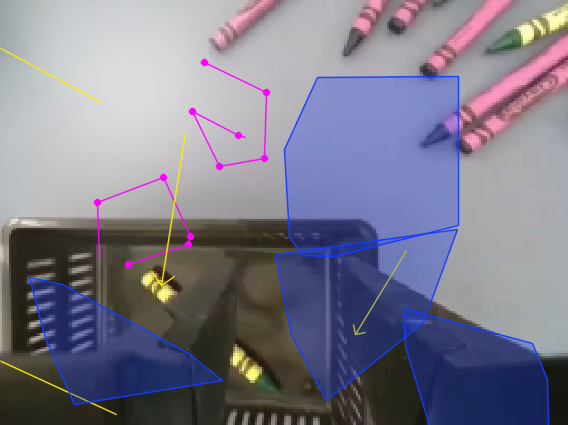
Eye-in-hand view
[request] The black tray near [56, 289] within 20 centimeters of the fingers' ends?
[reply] Yes
